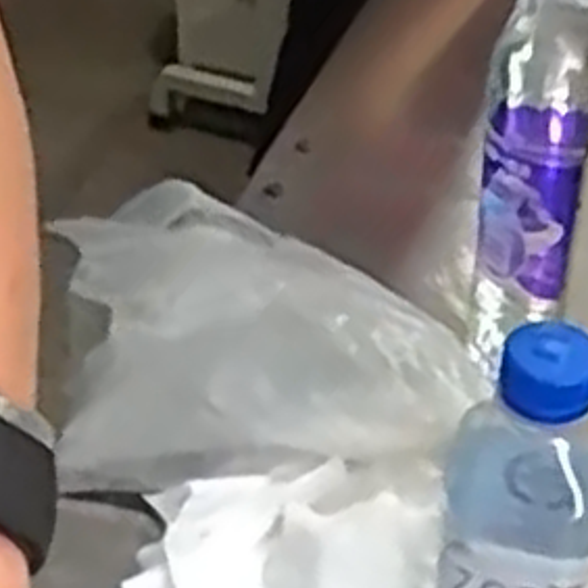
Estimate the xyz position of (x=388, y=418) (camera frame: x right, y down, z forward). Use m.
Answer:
(0.038, 0.049, 0.578)

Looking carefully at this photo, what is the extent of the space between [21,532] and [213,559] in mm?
271

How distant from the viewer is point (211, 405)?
601 mm

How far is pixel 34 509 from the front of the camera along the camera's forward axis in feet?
1.014

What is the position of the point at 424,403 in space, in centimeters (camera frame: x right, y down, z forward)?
(5.2, 4.4, 57.6)

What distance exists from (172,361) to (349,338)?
0.257 feet

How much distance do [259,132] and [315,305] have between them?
1341 millimetres

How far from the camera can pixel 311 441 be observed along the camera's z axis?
59.0 cm

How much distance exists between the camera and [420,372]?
1.906 ft

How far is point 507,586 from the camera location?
47.6 centimetres

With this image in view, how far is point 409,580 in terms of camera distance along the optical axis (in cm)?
55.2

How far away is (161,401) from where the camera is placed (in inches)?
24.18

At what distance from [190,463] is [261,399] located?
0.169 feet

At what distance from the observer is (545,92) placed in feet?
1.960

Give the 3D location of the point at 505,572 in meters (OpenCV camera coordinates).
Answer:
(0.069, 0.092, 0.474)

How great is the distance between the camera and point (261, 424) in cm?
59.5

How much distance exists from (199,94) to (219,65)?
4.8 centimetres
